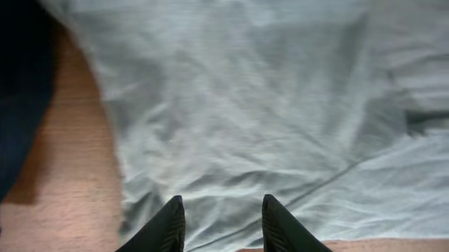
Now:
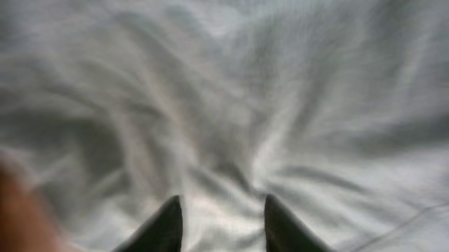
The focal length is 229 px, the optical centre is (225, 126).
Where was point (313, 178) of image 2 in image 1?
[297, 134]
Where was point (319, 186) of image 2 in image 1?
[299, 141]
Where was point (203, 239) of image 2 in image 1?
[208, 179]
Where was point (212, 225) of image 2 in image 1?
[219, 166]
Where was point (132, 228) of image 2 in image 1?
[151, 166]
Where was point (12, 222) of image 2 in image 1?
[35, 152]
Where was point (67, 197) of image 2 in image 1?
[100, 132]
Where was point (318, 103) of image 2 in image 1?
[309, 83]
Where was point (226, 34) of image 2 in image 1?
[263, 26]
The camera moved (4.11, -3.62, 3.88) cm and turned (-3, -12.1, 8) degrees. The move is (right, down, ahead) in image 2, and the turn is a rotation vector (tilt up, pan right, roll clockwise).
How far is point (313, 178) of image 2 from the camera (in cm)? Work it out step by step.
Match in image 1: (297, 134)
Lens distortion: small
Corrected for the turn = (297, 134) rotated by (3, 12.1, -8) degrees = (354, 108)
Parallax in y = 108 - 178 = -70 px
Pixels from centre = 108 - 126 = -18 px
Depth = (focal length * move down - pixels from centre * move ahead) / parallax = (229 * (-3.62) - (-18) * 3.88) / (-70) = (-828.98 - (-69.84)) / (-70) = -759.14 / (-70) = 10.8 cm
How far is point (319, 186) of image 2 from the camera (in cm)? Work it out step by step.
Match in image 1: (299, 141)
Lens distortion: small
Corrected for the turn = (299, 141) rotated by (3, 12.1, -8) degrees = (358, 115)
Parallax in y = 115 - 186 = -71 px
Pixels from centre = 115 - 126 = -11 px
Depth = (focal length * move down - pixels from centre * move ahead) / parallax = (229 * (-3.62) - (-11) * 3.88) / (-71) = (-828.98 - (-42.68)) / (-71) = -786.3 / (-71) = 11.1 cm
